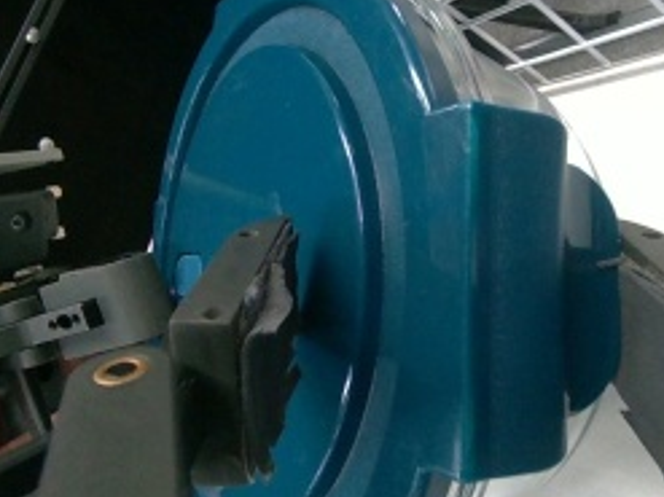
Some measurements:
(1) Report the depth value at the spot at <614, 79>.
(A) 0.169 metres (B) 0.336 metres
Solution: (A)
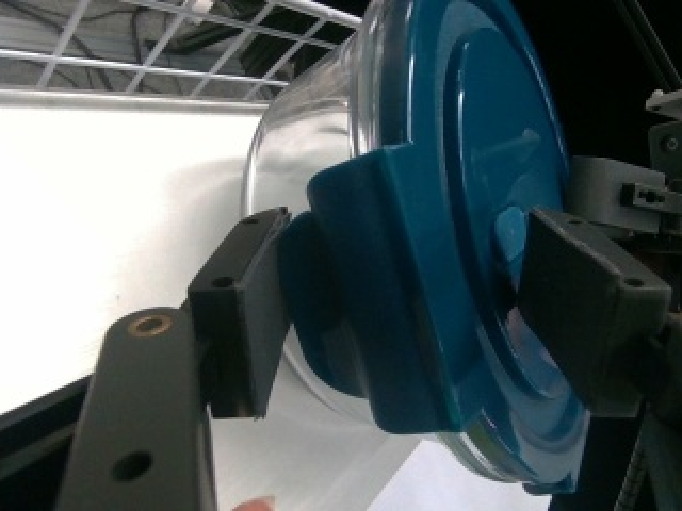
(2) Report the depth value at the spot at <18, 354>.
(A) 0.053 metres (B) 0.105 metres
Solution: (B)
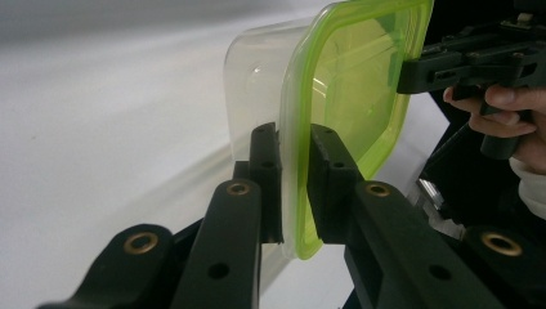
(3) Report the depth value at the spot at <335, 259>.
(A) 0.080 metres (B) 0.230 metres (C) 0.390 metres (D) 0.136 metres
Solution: (B)
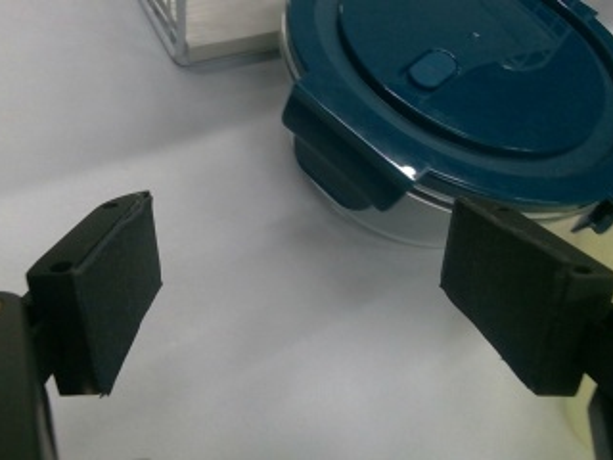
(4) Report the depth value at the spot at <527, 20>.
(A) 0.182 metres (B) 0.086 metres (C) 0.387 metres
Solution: (A)
